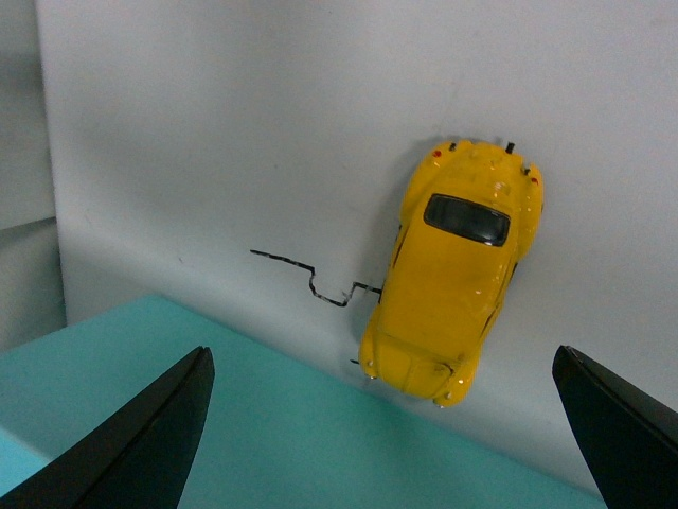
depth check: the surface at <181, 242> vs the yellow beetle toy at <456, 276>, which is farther surface at <181, 242>
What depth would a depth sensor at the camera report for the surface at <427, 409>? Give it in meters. 0.195
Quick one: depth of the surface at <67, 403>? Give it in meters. 0.160
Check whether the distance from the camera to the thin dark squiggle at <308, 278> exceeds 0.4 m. no
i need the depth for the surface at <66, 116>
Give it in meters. 0.213
